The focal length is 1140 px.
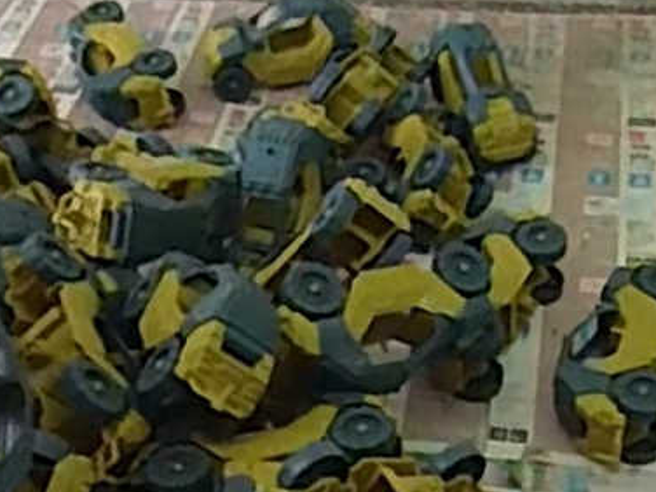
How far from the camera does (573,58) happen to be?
112.6cm

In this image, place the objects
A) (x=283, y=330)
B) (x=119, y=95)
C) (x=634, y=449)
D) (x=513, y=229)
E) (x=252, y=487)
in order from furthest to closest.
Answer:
(x=119, y=95) > (x=513, y=229) > (x=634, y=449) > (x=283, y=330) > (x=252, y=487)

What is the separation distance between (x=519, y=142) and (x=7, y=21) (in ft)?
2.010

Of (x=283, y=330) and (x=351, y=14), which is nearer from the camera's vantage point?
(x=283, y=330)

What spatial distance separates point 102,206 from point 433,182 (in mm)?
263

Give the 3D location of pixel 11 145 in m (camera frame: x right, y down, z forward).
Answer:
(-0.261, -0.082, 0.967)

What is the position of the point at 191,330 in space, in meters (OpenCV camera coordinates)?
(-0.079, 0.049, 0.663)

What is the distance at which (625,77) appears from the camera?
1.096 m

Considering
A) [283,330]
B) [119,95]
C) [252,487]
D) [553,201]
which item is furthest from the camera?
[119,95]

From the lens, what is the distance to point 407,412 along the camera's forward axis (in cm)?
82.8

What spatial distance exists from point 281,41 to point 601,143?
1.078ft

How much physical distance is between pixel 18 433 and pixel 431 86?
615 millimetres

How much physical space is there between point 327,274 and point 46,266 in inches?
6.94

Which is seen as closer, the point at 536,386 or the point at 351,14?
the point at 536,386

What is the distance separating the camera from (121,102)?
1096mm

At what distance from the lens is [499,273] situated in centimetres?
84.9

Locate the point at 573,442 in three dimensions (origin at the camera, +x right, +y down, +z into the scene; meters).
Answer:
(0.173, 0.138, 0.789)

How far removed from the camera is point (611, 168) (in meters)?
1.006

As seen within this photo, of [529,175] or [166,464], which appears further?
[529,175]

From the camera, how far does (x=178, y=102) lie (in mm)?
1130

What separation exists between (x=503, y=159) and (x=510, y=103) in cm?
4.9

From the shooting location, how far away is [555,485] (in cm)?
77.3

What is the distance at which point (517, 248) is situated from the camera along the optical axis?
0.861 meters
